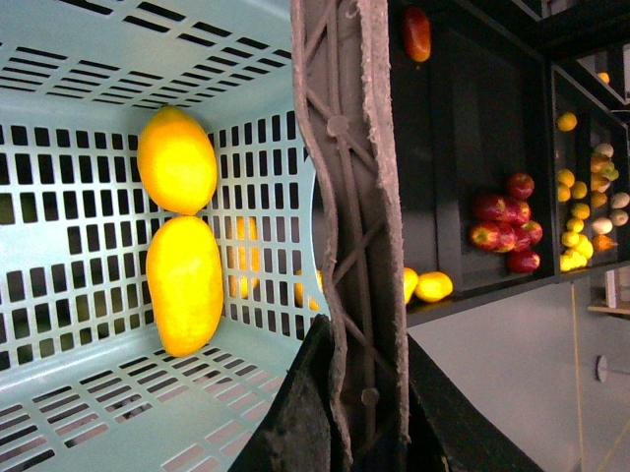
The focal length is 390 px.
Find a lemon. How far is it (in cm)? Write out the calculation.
Position in the image: (175, 160)
Edge pixels: (177, 109), (177, 212)
Size in the image = 212 - 109 = 103 px
True size: about 8.1 cm
Depth = focal length * true size / size in the image = 390 * 8.1 / 103 = 30.7 cm
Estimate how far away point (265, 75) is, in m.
0.260
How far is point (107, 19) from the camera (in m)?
0.174
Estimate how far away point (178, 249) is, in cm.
29.7
